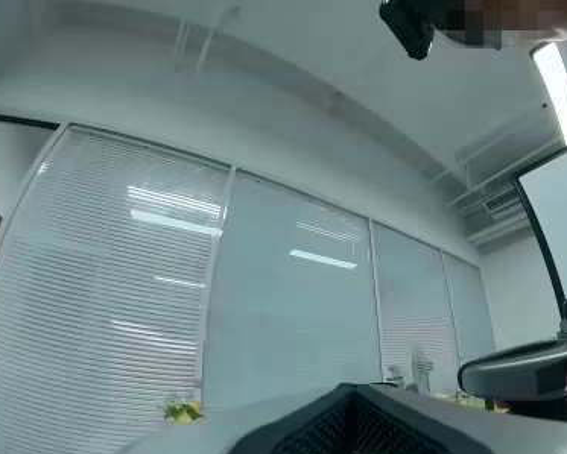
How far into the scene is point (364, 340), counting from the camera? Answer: About 125.3cm.
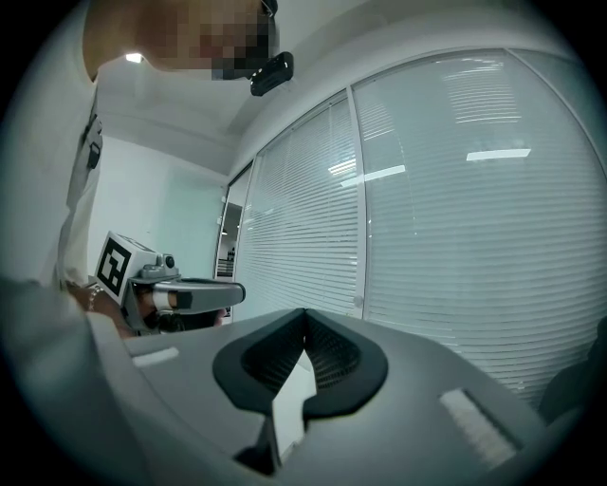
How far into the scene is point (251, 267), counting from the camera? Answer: About 100.6cm.
